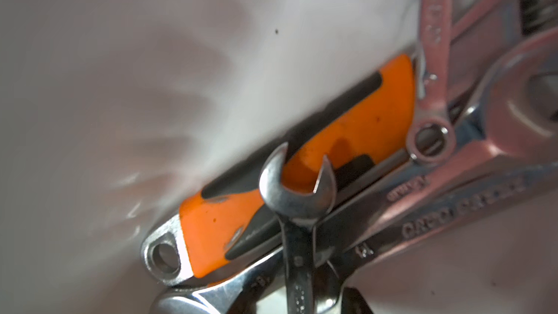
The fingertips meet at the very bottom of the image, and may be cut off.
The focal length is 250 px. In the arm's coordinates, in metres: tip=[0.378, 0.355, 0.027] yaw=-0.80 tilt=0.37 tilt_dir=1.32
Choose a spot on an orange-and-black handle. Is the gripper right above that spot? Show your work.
Orange-and-black handle: pixel (357, 130)
Where the gripper would land: (296, 307)
Gap right in the picture ≈ 0.020 m
Gap up in the picture ≈ 0.063 m
Picture right, in the arm's axes = (cos(yaw), sin(yaw)) = (cos(-0.80), sin(-0.80)) = (0.697, -0.717)
Picture up, in the arm's axes = (-sin(yaw), cos(yaw)) = (0.717, 0.697)
Move = gap right × picture right + gap up × picture up = 0.020 × (0.697, -0.717) + 0.063 × (0.717, 0.697) = (0.059, 0.030) m
Target = tip + move = (0.378, 0.355) + (0.059, 0.030) = (0.437, 0.385) m
Length of the move = √(0.059² + 0.030²) = 0.066 m
Lined up (within 0.02 m)? 0.066 ≥ 0.02, so no
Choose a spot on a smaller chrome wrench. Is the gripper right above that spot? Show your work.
Smaller chrome wrench: pixel (298, 209)
Where the gripper would land: (296, 307)
Gap right in the picture ≈ 0.003 m
Gap up in the picture ≈ 0.039 m
Picture right, in the arm's axes = (cos(yaw), sin(yaw)) = (cos(-0.80), sin(-0.80)) = (0.697, -0.717)
Picture up, in the arm's axes = (-sin(yaw), cos(yaw)) = (0.717, 0.697)
Move = gap right × picture right + gap up × picture up = 0.003 × (0.697, -0.717) + 0.039 × (0.717, 0.697) = (0.030, 0.025) m
Target = tip + move = (0.378, 0.355) + (0.030, 0.025) = (0.408, 0.380) m
Length of the move = √(0.030² + 0.025²) = 0.039 m
Lined up (within 0.02 m)? 0.039 ≥ 0.02, so no
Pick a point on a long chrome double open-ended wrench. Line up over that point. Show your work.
Long chrome double open-ended wrench: pixel (551, 28)
Where the gripper would land: (296, 307)
Gap right in the picture ≈ 0.069 m
Gap up in the picture ≈ 0.089 m
Picture right, in the arm's axes = (cos(yaw), sin(yaw)) = (cos(-0.80), sin(-0.80)) = (0.697, -0.717)
Picture up, in the arm's axes = (-sin(yaw), cos(yaw)) = (0.717, 0.697)
Move = gap right × picture right + gap up × picture up = 0.069 × (0.697, -0.717) + 0.089 × (0.717, 0.697) = (0.112, 0.013) m
Target = tip + move = (0.378, 0.355) + (0.112, 0.013) = (0.490, 0.368) m
Length of the move = √(0.112² + 0.013²) = 0.113 m
Lined up before moving (within 0.02 m)? 0.113 ≥ 0.02, so no
